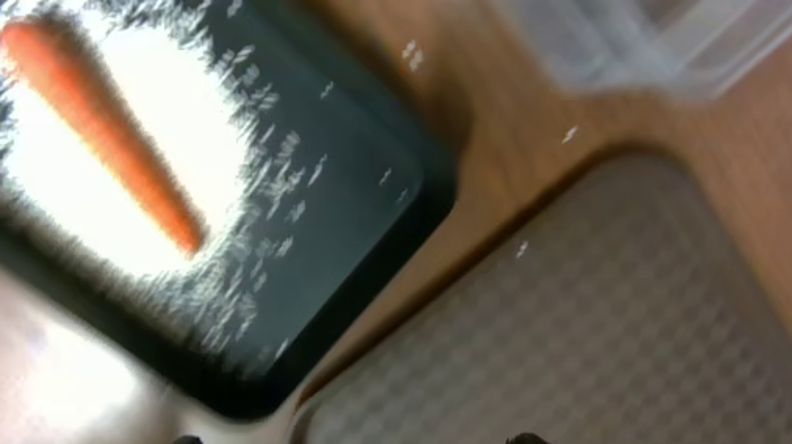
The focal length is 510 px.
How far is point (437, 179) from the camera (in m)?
0.29
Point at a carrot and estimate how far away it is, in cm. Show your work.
Position in the image: (55, 69)
Opposite edges: (89, 149), (129, 111)
Span in pixels = √((129 - 89)² + (149 - 111)²) = 55 px
Real span ≈ 2.8 cm
Distance from the camera = focal length × real span / span in pixels = 510 × 2.8 / 55 = 26.0 cm
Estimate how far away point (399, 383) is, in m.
0.32
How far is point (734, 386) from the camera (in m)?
0.35
